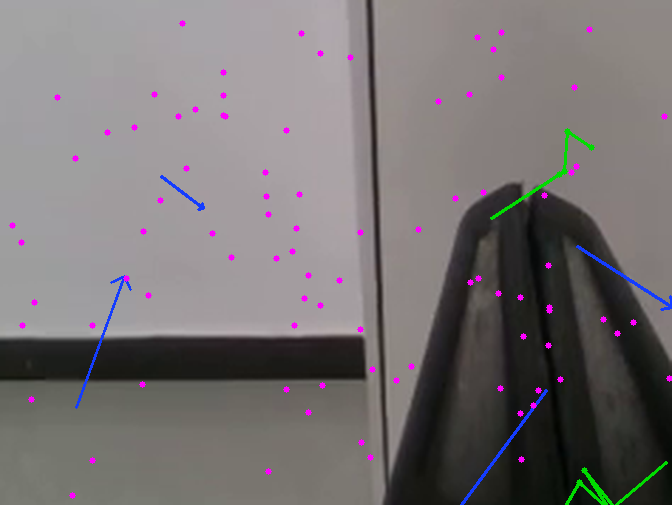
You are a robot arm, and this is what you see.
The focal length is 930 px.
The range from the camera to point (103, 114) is 82.6 centimetres.
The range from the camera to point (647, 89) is 45.4 centimetres.
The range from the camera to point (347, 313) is 99.4 centimetres.
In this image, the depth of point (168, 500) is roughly 97.4 centimetres.
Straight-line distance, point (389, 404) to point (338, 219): 29.6 centimetres.
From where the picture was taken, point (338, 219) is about 89.9 centimetres away.
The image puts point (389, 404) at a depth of 63.9 centimetres.
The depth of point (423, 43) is 43.5 centimetres.
